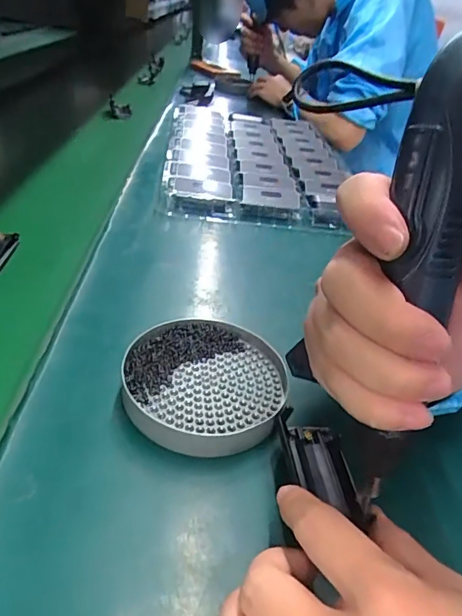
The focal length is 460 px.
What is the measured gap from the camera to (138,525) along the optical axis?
0.815ft

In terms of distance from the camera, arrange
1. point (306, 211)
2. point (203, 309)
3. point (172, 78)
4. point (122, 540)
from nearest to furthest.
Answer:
1. point (122, 540)
2. point (203, 309)
3. point (306, 211)
4. point (172, 78)

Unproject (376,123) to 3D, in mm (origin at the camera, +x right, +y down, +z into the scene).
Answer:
(292, -371, 929)

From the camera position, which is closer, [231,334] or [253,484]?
[253,484]

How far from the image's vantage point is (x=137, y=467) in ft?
0.904

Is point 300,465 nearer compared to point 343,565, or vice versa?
point 343,565

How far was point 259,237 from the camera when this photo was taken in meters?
0.568

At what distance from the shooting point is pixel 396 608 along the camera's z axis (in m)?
0.160

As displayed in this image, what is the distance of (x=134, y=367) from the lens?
1.048 ft

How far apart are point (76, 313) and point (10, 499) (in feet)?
0.532

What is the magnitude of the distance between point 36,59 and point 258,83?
76.8 centimetres

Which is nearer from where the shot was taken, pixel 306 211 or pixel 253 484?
pixel 253 484

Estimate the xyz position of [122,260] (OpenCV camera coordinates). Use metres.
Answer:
(-0.110, -0.049, 0.468)

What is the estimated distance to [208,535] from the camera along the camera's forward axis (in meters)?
0.247

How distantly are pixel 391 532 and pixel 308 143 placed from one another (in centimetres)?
70.9

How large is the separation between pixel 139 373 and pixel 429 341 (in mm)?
197

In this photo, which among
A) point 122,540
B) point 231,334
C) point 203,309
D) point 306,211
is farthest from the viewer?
point 306,211

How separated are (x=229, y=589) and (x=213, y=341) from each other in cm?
17.3

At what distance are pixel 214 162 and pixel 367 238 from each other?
0.523 metres

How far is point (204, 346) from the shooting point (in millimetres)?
351

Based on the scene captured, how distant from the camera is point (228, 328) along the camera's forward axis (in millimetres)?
365

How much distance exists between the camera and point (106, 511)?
0.252m

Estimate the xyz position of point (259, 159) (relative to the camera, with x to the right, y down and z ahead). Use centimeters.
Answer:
(4.4, -22.9, 71.0)
